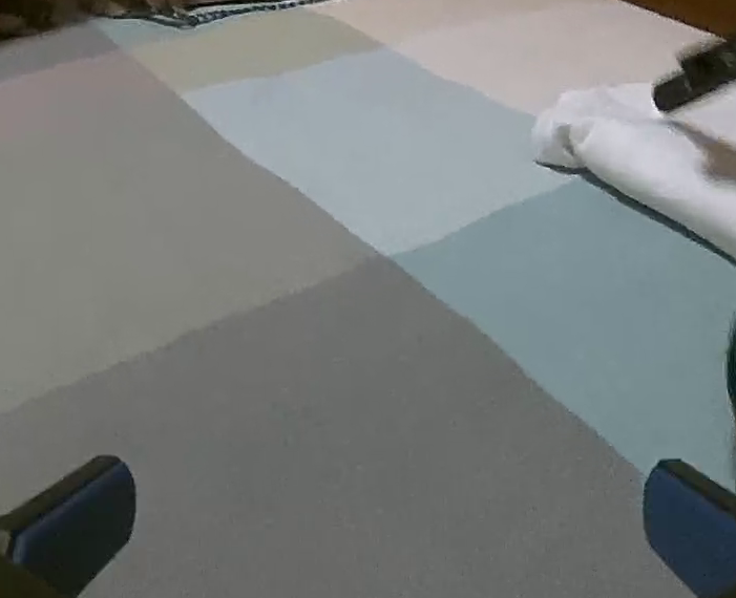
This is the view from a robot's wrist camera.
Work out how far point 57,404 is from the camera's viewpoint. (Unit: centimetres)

Maybe 27.2 centimetres.

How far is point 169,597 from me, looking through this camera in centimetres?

I'd say 21.0 centimetres.

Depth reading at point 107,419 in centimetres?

It's 26.7 centimetres away.

